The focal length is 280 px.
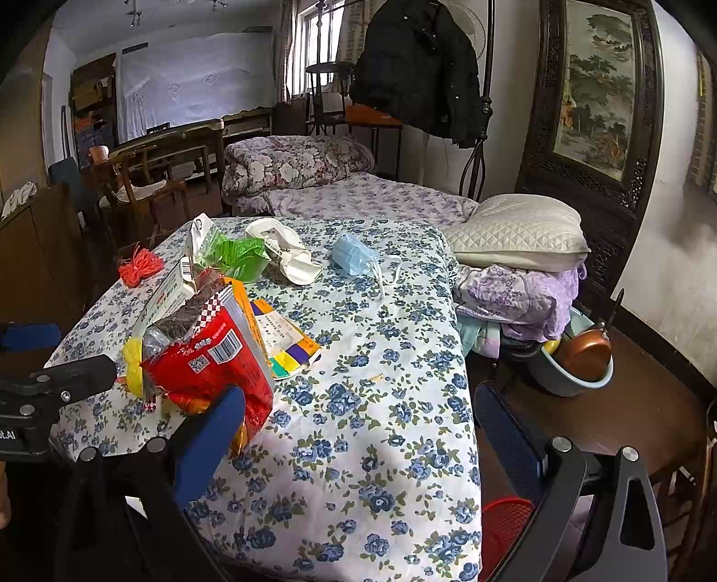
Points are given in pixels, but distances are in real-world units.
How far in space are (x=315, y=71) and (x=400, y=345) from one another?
86.86 inches

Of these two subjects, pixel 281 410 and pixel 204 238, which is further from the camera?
pixel 204 238

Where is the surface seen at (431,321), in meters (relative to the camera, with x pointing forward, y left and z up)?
(0.277, -0.073, -0.031)

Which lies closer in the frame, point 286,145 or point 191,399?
point 191,399

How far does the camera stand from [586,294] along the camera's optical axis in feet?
3.045

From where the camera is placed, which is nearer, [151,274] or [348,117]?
[151,274]

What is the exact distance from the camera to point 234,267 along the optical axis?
0.271 meters

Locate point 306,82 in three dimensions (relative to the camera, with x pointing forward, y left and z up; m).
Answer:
(2.429, 0.558, 2.268)

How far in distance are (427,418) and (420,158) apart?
169.9 centimetres

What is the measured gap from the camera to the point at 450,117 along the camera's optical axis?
3.233ft

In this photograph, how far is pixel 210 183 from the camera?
8.003 feet

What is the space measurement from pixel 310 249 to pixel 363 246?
0.101 meters

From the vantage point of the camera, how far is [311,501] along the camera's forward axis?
0.139 meters

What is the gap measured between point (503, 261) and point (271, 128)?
353.1 centimetres

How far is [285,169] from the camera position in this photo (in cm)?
128.0

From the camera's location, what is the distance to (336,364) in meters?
0.232

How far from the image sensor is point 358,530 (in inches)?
4.89
